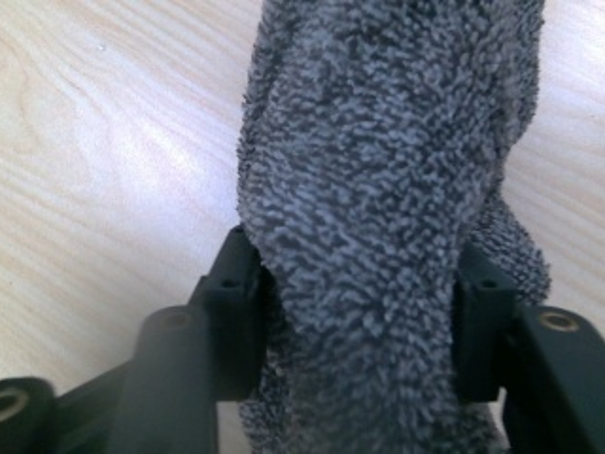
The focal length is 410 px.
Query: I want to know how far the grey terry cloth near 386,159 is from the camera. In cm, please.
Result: approximately 7.3 cm
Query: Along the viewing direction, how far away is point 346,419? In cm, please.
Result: approximately 7.2 cm
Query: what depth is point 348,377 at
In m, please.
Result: approximately 0.071 m
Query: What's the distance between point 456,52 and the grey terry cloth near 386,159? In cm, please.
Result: approximately 2.3 cm
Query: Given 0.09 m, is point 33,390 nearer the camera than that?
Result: yes
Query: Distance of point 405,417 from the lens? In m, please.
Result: approximately 0.070 m
